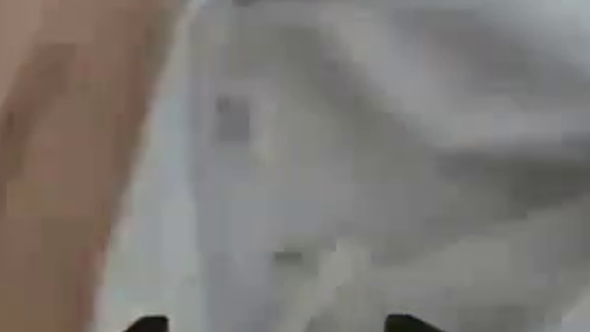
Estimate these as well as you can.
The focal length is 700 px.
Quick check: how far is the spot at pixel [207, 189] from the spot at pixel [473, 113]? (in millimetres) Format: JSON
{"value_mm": 72}
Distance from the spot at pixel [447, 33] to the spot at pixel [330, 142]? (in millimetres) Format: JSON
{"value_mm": 41}
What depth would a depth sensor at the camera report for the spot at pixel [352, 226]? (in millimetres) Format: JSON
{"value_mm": 185}
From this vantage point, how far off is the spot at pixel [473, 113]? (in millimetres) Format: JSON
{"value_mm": 191}
